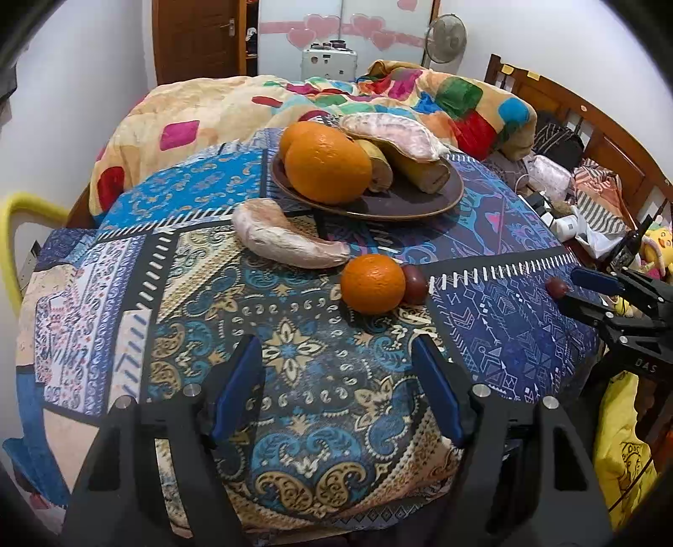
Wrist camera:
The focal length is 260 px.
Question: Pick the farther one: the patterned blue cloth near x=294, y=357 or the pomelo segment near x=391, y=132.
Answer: the pomelo segment

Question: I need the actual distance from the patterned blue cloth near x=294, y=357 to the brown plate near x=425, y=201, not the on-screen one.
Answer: 17.5 cm

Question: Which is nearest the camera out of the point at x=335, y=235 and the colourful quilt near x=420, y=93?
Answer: the point at x=335, y=235

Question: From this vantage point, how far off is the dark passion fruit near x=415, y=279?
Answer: 15.1 cm

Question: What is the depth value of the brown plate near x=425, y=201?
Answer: 22.1 cm

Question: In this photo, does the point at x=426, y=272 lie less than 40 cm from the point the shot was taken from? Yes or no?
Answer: yes

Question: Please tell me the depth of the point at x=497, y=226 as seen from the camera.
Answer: 22.7 cm

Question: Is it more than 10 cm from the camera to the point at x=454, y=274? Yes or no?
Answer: yes

